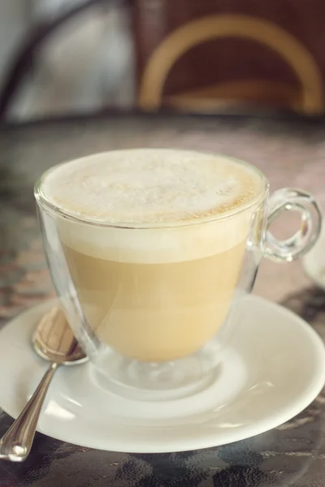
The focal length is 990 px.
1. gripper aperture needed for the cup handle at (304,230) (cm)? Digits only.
2.3
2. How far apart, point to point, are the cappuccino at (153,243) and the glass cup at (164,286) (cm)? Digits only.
2.2
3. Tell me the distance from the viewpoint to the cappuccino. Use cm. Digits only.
36.7
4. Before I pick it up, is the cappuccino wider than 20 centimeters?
No.
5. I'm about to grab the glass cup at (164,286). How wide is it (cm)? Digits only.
10.7
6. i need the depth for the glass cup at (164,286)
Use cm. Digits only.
38.1
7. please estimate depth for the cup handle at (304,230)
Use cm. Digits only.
42.5
